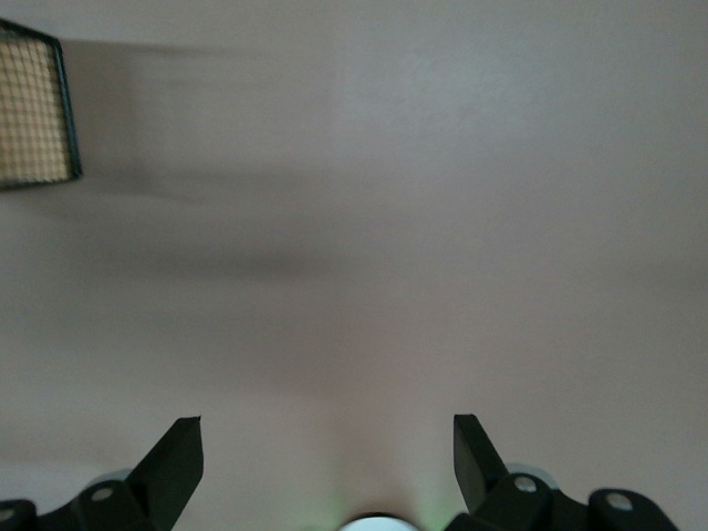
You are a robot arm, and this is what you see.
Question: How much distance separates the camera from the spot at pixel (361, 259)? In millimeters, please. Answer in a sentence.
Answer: The spot at pixel (361, 259) has a depth from the camera of 561 millimeters.

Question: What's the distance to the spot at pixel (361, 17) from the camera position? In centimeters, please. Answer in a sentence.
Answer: Looking through the camera, the spot at pixel (361, 17) is about 48 centimeters away.

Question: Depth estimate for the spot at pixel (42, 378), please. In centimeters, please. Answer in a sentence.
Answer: The spot at pixel (42, 378) appears at a camera distance of 63 centimeters.

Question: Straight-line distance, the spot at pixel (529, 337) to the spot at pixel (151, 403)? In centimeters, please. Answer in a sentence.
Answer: As the crow flies, the spot at pixel (529, 337) to the spot at pixel (151, 403) is 56 centimeters.

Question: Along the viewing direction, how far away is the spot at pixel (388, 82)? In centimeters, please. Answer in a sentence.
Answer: The depth of the spot at pixel (388, 82) is 50 centimeters.

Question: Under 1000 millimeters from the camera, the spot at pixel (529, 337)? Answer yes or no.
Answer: yes

